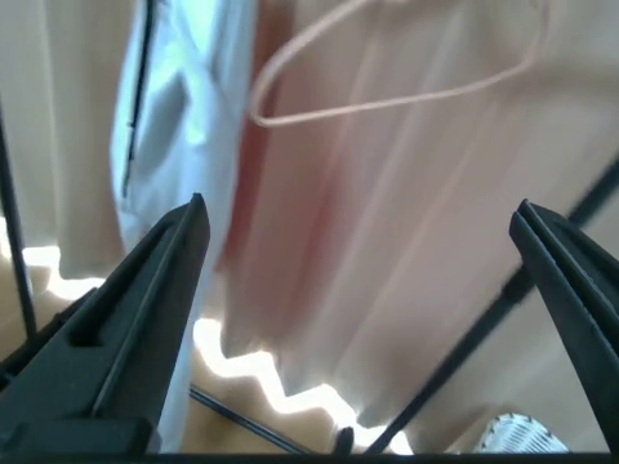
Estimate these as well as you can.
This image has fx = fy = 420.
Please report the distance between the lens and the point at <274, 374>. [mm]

1042

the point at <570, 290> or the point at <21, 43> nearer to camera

point at <570, 290>

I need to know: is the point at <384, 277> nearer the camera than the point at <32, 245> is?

yes

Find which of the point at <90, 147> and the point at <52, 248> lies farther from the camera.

point at <52, 248>

